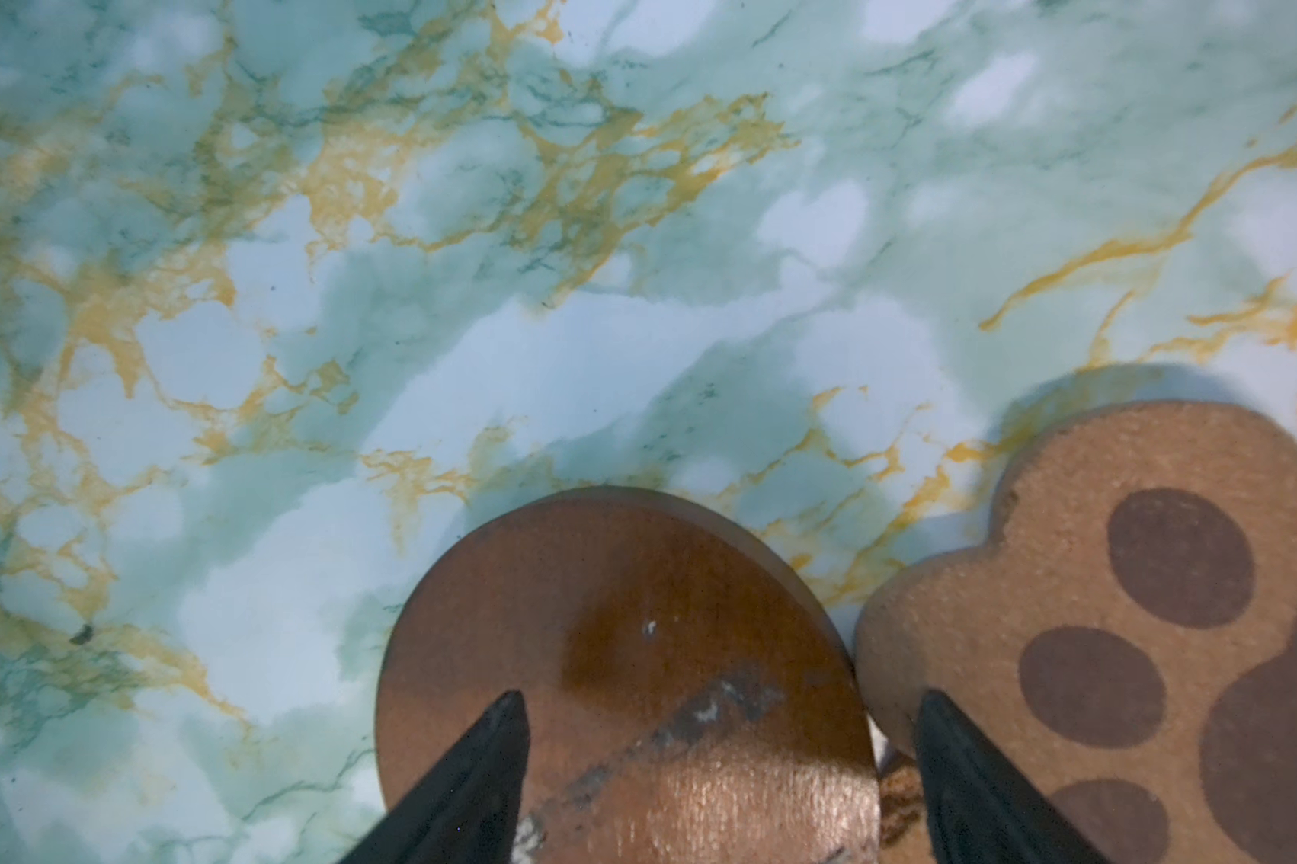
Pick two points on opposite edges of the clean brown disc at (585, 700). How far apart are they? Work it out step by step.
Physical size ~ 10.7 cm
Opposite edges: (377, 700), (859, 700)
Apparent size = 859 - 377 = 482 px
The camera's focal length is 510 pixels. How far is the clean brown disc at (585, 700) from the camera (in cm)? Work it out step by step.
Distance = focal length * physical size / apparent size = 510 * 10.7 / 482 = 11.3 cm
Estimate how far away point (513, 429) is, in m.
0.114
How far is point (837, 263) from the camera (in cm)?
9.9
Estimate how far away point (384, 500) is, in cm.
12.2
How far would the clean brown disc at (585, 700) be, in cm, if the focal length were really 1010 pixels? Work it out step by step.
Distance = focal length * physical size / apparent size = 1010 * 10.7 / 482 = 22.4 cm
